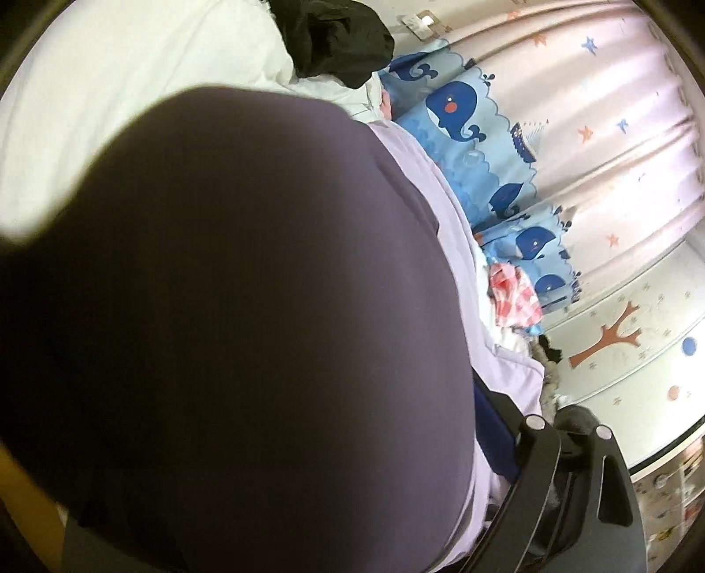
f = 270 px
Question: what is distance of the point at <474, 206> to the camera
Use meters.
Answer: 1.107 meters.

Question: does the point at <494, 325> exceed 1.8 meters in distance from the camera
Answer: No.

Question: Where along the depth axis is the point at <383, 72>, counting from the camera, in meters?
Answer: 0.842 meters.

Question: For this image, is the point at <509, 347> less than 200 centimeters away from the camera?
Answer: Yes.

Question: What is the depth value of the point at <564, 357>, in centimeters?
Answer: 136.1 centimeters.

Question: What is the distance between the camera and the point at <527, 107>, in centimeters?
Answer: 75.0 centimeters.

